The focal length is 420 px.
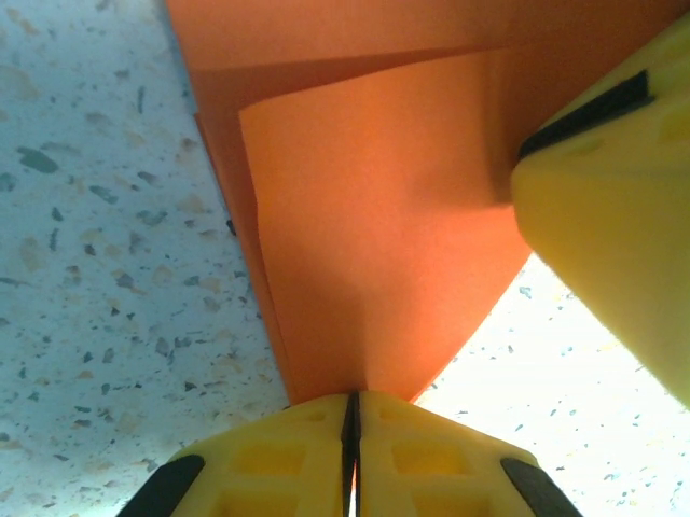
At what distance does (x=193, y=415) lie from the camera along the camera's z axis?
0.083m

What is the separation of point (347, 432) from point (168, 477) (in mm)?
32

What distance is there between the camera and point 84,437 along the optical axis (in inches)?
3.10

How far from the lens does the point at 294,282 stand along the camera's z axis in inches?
2.98

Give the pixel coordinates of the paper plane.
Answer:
[368,237]

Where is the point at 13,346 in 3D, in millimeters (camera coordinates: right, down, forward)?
(-55, 15, 69)

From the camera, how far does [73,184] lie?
0.206ft

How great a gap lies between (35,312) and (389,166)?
2.51 inches

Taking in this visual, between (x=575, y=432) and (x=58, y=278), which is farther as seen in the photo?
(x=575, y=432)

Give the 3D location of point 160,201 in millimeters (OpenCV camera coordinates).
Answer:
(-29, -9, 67)

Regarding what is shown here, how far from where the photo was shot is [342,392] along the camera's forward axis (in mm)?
87

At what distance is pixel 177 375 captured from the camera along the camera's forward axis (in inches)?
3.09

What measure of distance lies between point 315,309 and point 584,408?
3.23 inches

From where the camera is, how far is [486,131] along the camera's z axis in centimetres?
7.4

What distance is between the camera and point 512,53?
0.070 metres

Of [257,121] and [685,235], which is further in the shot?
[257,121]

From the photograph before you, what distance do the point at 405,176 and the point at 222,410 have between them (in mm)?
58
